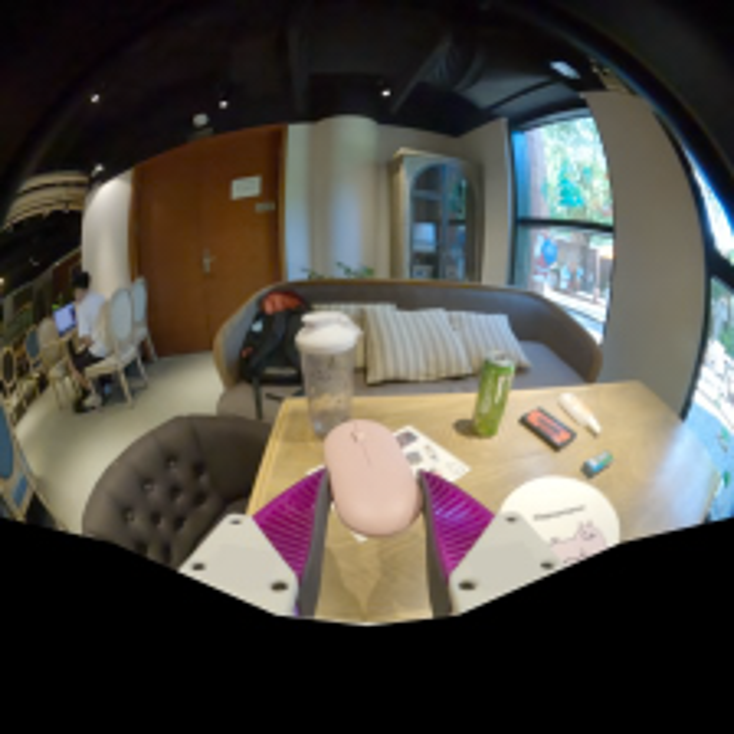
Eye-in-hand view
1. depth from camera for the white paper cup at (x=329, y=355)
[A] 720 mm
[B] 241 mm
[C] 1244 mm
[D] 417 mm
[D]
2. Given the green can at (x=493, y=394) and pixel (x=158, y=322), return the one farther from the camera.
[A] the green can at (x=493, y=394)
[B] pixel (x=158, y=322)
[B]
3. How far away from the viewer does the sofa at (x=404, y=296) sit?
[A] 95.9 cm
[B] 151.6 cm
[B]
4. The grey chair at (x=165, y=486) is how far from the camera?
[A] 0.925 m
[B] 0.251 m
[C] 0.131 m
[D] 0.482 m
[D]
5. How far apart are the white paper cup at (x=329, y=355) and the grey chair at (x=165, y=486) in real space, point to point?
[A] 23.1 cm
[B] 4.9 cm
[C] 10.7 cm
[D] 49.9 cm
[D]
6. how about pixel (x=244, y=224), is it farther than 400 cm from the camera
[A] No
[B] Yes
[A]
